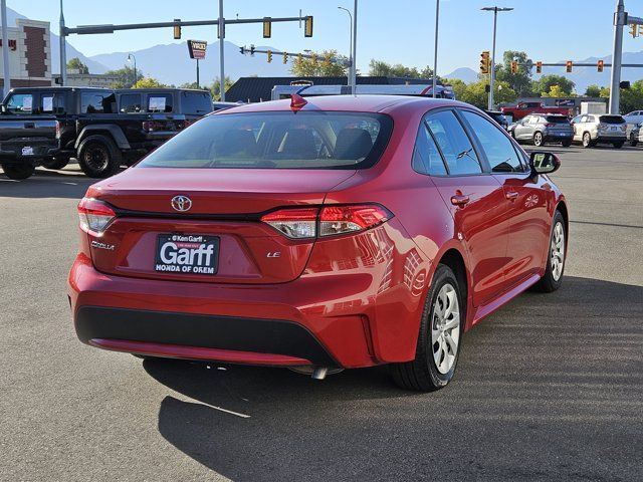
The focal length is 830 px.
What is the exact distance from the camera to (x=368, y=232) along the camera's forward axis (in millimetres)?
3846

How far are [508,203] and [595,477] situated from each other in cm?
245

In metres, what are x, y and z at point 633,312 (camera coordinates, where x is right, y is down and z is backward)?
(2.33, 0.54, -6.20)

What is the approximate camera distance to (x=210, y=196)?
12.7 ft

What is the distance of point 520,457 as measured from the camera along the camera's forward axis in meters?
3.60

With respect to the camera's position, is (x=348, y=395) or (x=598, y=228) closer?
(x=348, y=395)

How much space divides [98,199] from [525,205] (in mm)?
3087

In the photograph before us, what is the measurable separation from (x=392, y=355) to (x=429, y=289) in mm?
413

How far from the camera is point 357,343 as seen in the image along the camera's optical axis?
153 inches

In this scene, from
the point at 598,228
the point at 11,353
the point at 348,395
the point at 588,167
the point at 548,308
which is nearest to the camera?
the point at 348,395

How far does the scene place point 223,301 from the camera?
149 inches

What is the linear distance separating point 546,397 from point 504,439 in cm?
67

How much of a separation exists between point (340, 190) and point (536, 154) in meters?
3.05

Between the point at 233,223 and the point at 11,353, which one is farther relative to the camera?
the point at 11,353

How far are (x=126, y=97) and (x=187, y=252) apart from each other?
54.2ft

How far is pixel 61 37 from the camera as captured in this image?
37531mm

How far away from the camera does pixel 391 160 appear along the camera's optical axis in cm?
425

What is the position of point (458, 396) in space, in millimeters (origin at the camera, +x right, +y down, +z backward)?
(727, 823, -4402)

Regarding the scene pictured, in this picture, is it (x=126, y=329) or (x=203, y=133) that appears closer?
(x=126, y=329)

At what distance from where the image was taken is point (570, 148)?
129 feet

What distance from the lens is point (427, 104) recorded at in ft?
16.2

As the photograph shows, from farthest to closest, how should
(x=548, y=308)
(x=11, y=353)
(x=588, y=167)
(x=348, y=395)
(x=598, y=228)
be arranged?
1. (x=588, y=167)
2. (x=598, y=228)
3. (x=548, y=308)
4. (x=11, y=353)
5. (x=348, y=395)

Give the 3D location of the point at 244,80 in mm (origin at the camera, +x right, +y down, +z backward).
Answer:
(-7337, -15298, -79312)
